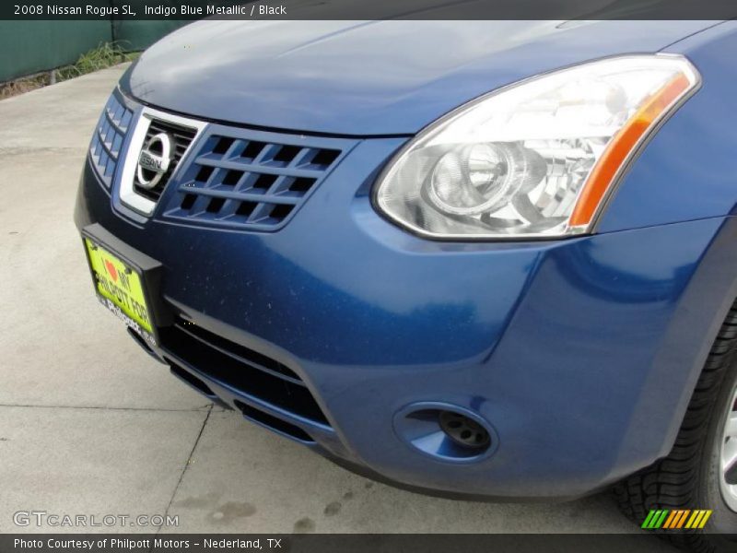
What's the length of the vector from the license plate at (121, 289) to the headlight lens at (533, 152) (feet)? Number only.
2.9

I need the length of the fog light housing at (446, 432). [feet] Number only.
0.6

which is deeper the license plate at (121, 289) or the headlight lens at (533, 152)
license plate

